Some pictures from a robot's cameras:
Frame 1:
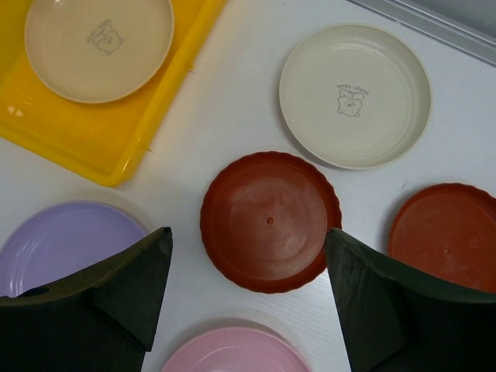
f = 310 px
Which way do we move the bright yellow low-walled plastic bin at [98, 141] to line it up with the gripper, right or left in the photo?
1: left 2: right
2
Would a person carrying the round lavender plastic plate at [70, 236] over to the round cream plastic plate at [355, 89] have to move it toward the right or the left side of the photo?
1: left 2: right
2
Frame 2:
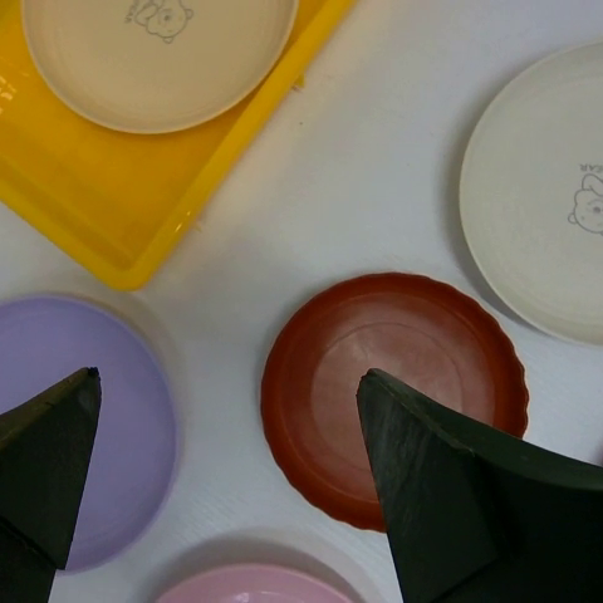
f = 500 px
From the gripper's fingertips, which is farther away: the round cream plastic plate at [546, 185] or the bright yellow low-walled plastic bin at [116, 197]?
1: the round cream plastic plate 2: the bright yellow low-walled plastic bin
1
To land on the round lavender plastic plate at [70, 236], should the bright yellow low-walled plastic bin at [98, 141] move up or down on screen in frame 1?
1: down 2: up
1
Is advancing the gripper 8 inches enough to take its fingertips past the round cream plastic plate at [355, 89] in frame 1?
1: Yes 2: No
2
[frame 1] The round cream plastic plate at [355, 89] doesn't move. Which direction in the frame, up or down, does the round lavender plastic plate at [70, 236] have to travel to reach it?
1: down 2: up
2
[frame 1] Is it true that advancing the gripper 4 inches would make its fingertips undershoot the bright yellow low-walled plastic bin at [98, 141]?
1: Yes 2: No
1
